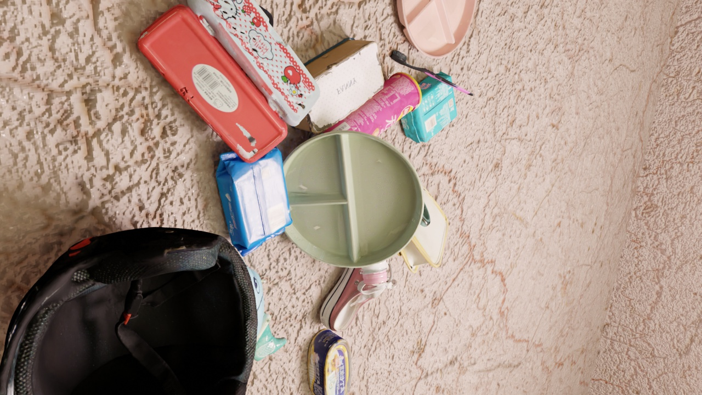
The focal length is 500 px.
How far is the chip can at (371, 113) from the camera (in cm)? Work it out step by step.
Edge pixels: (327, 132), (401, 72)
Physical span across the line of sight ≈ 15.7 cm
Span in pixels = √((401 - 327)² + (132 - 72)²) = 95 px
Distance = focal length × physical span / span in pixels = 500 × 15.7 / 95 = 82.6 cm
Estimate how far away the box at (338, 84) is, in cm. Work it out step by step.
Edge pixels: (296, 127), (383, 74)
Physical span across the line of sight ≈ 15.6 cm
Span in pixels = √((383 - 296)² + (127 - 74)²) = 102 px
Distance = focal length × physical span / span in pixels = 500 × 15.6 / 102 = 76.5 cm
